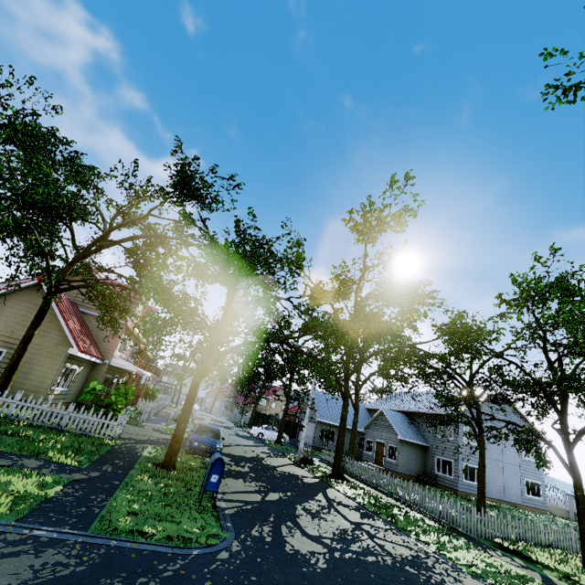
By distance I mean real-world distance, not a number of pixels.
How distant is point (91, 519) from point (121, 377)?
900 inches

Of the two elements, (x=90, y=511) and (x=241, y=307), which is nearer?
(x=90, y=511)

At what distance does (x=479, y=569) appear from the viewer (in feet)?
29.0

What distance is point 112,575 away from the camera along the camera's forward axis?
457cm

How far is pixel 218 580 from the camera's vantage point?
16.8ft

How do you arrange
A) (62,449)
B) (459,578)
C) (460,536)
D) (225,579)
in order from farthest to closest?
(460,536) → (62,449) → (459,578) → (225,579)

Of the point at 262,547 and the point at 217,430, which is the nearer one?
the point at 262,547

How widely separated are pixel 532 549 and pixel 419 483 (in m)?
14.2

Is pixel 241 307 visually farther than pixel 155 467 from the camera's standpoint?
Yes

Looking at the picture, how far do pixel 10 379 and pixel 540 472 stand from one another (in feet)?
133

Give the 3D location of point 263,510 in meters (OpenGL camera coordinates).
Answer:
(-0.92, -6.99, -9.38)

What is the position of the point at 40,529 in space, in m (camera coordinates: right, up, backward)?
(-4.55, -4.29, -5.29)

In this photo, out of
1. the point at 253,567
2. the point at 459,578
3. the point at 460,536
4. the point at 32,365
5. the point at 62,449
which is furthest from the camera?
the point at 32,365

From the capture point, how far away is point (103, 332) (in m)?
21.5

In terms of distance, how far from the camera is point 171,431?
20.9 metres

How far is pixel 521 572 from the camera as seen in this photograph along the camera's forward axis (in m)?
9.34

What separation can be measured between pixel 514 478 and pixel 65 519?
111ft

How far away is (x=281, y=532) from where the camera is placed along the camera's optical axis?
7945 millimetres

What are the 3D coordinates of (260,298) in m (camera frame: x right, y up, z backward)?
(-1.56, -0.29, -14.51)

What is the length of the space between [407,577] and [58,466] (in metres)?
9.80

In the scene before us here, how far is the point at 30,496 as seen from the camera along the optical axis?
6.33 metres

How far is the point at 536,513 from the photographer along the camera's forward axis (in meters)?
24.5

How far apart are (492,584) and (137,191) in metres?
20.3
